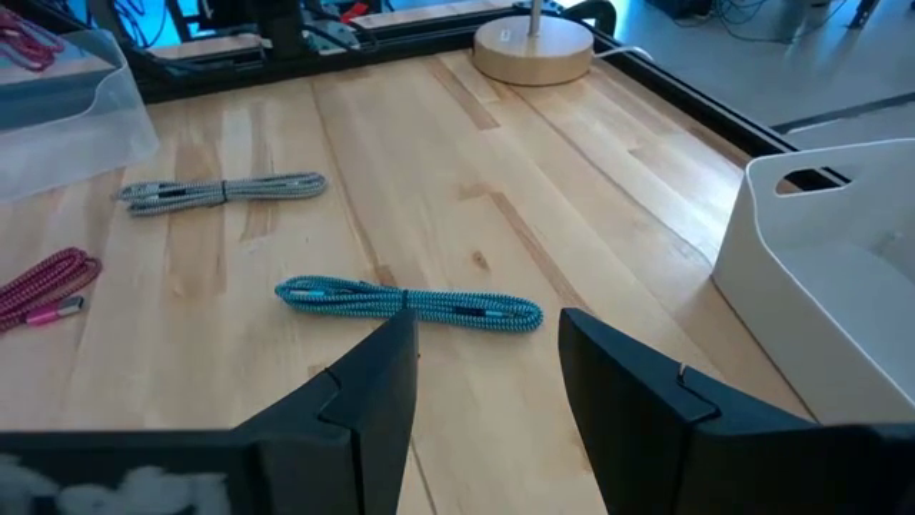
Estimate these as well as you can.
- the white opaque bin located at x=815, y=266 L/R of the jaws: Right
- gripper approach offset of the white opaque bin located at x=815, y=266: 0.20 meters
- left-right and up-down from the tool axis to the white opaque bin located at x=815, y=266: Right by 0.24 meters; down by 0.06 meters
